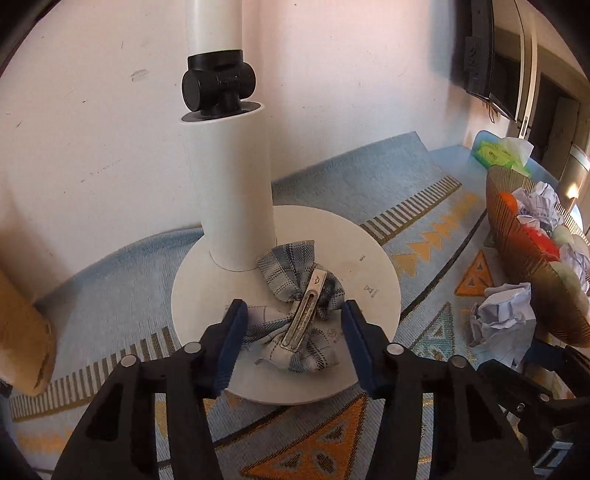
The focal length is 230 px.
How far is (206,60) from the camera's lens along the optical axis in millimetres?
69

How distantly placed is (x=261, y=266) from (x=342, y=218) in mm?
85

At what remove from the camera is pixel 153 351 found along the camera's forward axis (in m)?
0.12

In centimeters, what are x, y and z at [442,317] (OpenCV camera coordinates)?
(11.5, 5.5, 14.1)

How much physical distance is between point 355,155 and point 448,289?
192 mm

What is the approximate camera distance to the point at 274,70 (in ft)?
0.49

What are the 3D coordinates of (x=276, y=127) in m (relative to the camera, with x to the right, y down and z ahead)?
(-0.015, -0.110, 0.188)

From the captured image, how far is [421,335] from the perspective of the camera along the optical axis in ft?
0.44

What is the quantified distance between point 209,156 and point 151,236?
12.9 cm

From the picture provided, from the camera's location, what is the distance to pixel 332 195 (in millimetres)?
235

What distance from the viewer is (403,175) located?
0.28 metres

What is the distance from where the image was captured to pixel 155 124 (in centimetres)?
12.5

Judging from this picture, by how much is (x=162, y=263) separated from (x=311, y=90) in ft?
0.69

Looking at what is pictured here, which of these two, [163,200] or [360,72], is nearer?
[163,200]

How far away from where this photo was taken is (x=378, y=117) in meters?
0.25

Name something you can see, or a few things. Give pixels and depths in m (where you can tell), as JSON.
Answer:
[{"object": "metal hair clip", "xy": [298, 317], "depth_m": 0.115}, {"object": "green tissue pack", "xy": [497, 153]}]

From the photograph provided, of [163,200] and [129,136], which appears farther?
[163,200]
